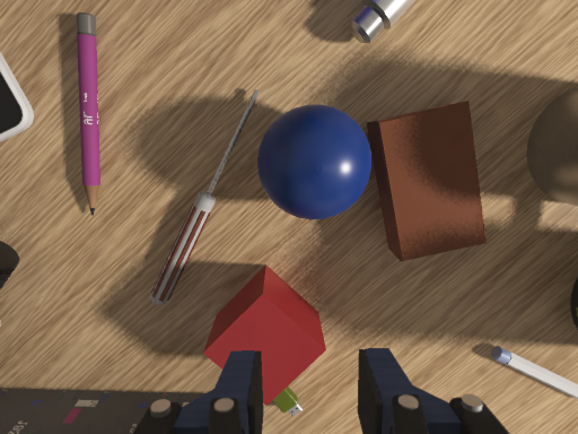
* **the pencil near (534, 371) z-depth:** 25 cm
* **the spot at (10, 81) z distance from camera:** 21 cm
* **straight-line distance the ball near (314, 162) to the screwdriver near (193, 225):** 9 cm
